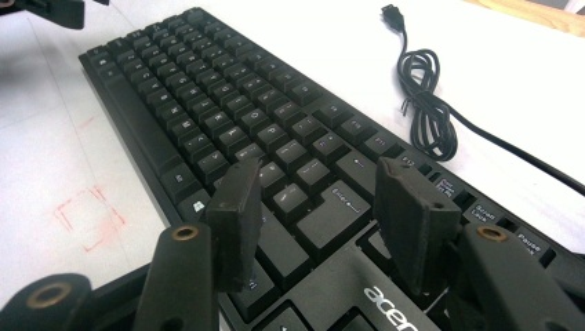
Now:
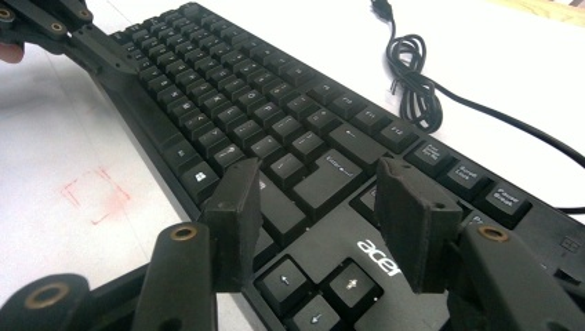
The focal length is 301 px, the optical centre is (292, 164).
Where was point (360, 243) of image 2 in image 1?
[367, 290]
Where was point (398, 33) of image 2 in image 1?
[409, 47]
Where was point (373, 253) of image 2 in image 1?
[381, 302]
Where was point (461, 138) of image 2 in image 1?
[475, 167]
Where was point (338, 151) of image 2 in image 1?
[345, 182]
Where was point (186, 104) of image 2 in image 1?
[187, 122]
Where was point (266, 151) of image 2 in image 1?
[269, 179]
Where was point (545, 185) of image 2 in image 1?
[566, 224]
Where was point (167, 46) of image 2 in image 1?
[169, 55]
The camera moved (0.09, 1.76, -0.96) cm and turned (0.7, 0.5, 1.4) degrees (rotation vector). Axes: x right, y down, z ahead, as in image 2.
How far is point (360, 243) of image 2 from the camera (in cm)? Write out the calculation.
Same point in image 1: (367, 290)
Lens distortion: small
Without the rotation = (367, 290) rotated by (-0.7, -0.5, -1.4) degrees = (368, 292)
Parallax in y = 292 - 243 = 49 px
Pixels from centre = 292 - 164 = 128 px
Depth = (focal length * move down - pixels from centre * move ahead) / parallax = (301 * 1.76 - 128 * (-0.96)) / 49 = (529.76 - (-122.88)) / 49 = 652.64 / 49 = 13.3 cm
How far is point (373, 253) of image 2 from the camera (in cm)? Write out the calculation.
Same point in image 1: (381, 302)
Lens distortion: small
Without the rotation = (381, 302) rotated by (-0.7, -0.5, -1.4) degrees = (382, 304)
Parallax in y = 304 - 253 = 51 px
Pixels from centre = 304 - 164 = 140 px
Depth = (focal length * move down - pixels from centre * move ahead) / parallax = (301 * 1.76 - 140 * (-0.96)) / 51 = (529.76 - (-134.4)) / 51 = 664.16 / 51 = 13.0 cm
